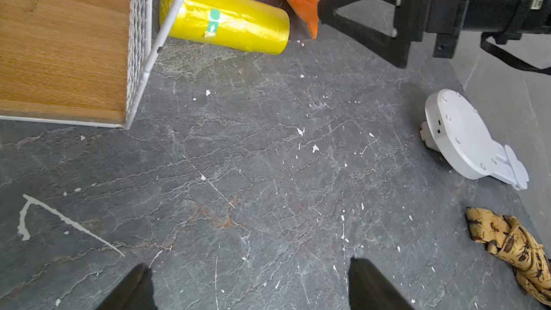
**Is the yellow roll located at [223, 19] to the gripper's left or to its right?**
left

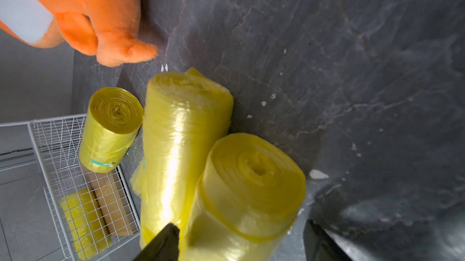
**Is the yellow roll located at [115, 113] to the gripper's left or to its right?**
left

